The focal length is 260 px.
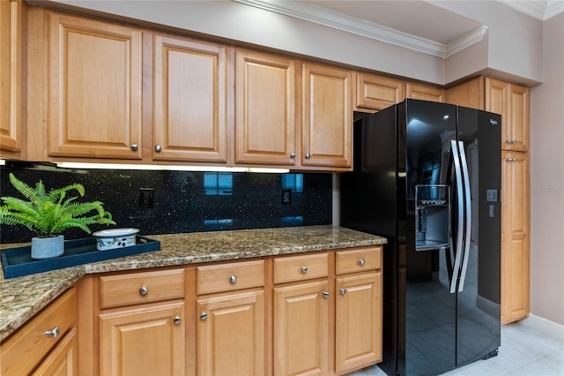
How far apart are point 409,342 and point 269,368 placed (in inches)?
34.9

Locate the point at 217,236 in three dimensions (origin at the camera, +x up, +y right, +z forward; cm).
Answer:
(-33, -44, 181)

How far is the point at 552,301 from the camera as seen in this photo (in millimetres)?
2277

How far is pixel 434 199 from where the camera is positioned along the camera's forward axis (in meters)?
1.68

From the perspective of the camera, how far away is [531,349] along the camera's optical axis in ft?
6.82

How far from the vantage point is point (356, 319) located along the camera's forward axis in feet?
5.48

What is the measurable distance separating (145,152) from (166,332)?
0.96 meters

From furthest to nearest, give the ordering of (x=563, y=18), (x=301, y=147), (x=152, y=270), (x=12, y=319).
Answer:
1. (x=563, y=18)
2. (x=301, y=147)
3. (x=152, y=270)
4. (x=12, y=319)

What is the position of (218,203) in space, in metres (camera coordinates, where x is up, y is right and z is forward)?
(-0.11, -0.47, 1.96)

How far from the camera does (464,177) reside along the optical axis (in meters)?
1.75

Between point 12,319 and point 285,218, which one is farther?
point 285,218

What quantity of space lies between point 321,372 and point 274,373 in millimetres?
305

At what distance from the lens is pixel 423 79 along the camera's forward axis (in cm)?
222

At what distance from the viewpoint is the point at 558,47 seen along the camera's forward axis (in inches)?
87.2

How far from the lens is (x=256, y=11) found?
5.52 feet

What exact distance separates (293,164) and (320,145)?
26cm

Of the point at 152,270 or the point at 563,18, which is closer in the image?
the point at 152,270

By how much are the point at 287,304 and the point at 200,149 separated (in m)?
1.05

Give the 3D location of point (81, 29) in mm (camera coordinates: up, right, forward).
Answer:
(835, -1058, 1395)

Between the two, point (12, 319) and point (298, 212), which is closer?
point (12, 319)

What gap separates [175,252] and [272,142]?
901 millimetres

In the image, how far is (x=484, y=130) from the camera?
6.06 ft

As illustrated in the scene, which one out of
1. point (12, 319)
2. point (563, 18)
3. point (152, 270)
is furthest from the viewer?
point (563, 18)
